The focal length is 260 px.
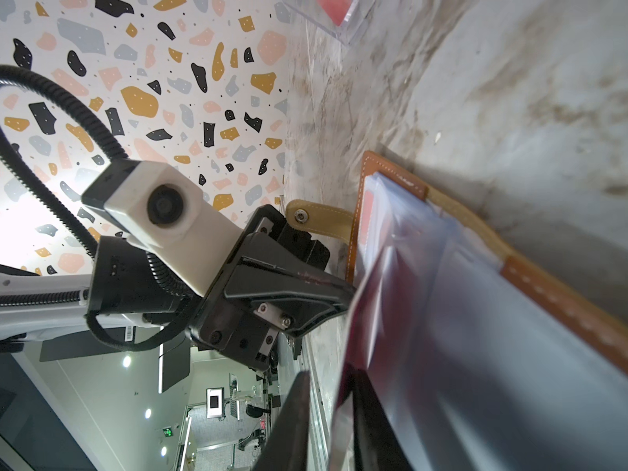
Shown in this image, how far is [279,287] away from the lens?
0.15 meters

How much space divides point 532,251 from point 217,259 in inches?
6.41

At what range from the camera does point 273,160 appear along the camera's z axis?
67.2 centimetres

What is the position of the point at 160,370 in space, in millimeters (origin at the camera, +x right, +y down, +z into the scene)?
(-517, 427, 935)

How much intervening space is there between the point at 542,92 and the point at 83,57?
2.413 ft

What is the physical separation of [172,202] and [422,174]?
0.12m

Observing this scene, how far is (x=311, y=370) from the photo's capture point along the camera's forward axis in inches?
13.08

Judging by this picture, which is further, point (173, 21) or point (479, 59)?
point (173, 21)

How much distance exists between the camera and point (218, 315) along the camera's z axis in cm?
16.4

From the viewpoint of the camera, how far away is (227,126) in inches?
24.38

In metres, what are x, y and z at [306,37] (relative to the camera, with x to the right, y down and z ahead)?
(-0.009, -0.231, 0.328)

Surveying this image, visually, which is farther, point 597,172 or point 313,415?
point 313,415

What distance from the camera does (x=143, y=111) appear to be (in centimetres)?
58.3

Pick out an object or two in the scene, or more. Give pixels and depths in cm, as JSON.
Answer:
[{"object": "snap tab strap", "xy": [318, 220], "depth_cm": 17.7}]

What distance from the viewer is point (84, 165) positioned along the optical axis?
622 mm

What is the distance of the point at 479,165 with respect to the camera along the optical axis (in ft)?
0.24

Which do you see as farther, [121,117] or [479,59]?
[121,117]

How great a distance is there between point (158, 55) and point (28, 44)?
211 millimetres
